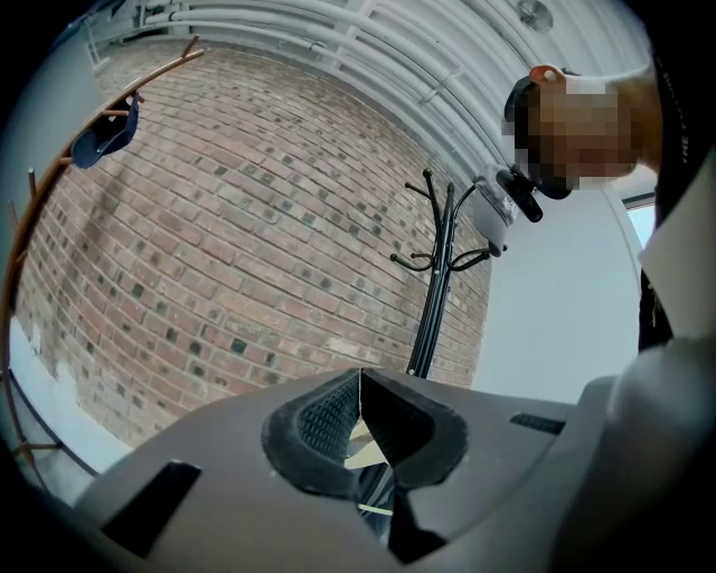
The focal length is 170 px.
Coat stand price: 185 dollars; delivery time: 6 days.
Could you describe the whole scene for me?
A grey gripper with black jaws fills the bottom of a fisheye view of a room with a brick wall and white pipes along the ceiling. A brown stand on the left holds a dark blue cap, and a black coat stand with curved hooks holds headwear near the middle. At the upper right, a person with a pixelated face leans into view.

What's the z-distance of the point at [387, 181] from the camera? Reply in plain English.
Around 30.0 inches.

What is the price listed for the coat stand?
185 dollars

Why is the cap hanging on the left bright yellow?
The cap on the left isn't yellow; it's dark blue.

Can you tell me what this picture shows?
It is a wide-angle view past a gripper's jaws towards a brick wall, with coat stands, hats and a person whose face is blurred out.

